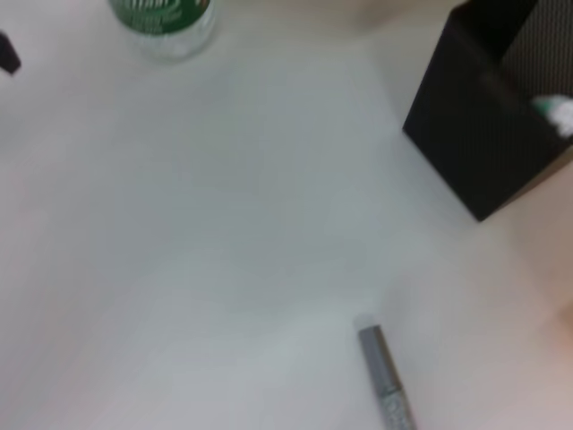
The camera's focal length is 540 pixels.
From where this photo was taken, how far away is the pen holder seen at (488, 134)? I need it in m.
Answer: 0.236
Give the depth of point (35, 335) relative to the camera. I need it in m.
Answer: 0.287
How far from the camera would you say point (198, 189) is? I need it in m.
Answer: 0.308
